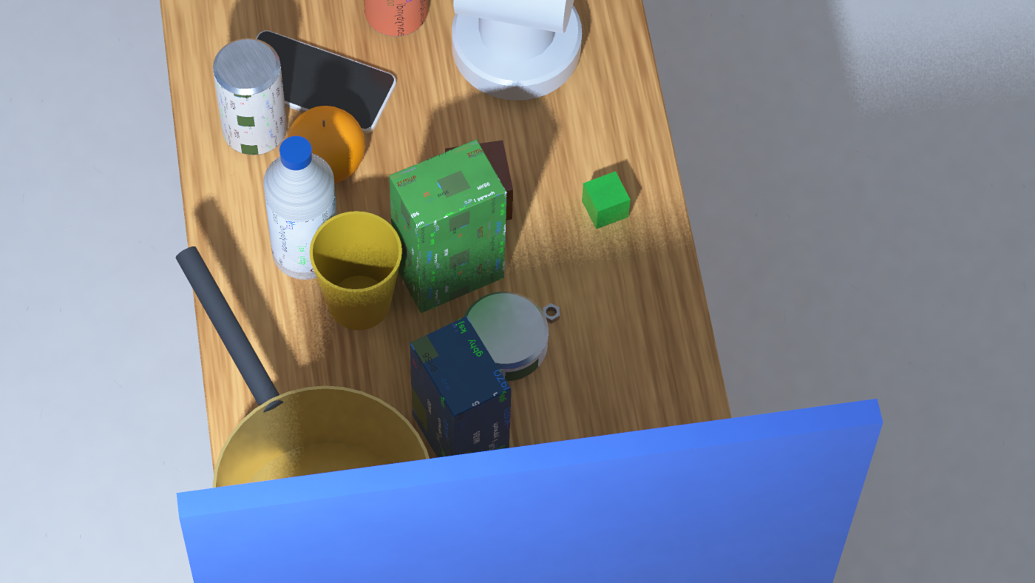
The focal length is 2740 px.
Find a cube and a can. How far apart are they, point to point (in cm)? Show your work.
Cube: pixel (605, 200), depth ≈ 271.8 cm
Can: pixel (250, 96), depth ≈ 267.5 cm
Gap in the image plane ≈ 36.3 cm
Depth gap = 271.8 - 267.5 = 4.3 cm
Total distance = √(gap in the image plane² + depth gap²) = √(36.3² + 4.3²) = 36.6 cm
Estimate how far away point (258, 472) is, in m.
2.606
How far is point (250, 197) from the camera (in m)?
2.753
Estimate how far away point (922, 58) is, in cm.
356.4
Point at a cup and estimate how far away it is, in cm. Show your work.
Location: (356, 267)
Edge pixels: (339, 323), (364, 211)
Apparent size = √((364 - 339)² + (323 - 211)²) = 115 px
Real size ≈ 11.5 cm
Depth = focal length × real size / apparent size = 2740 × 11.5 / 115 = 274.0 cm
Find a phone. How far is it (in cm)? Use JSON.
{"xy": [330, 81], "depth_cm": 281.0}
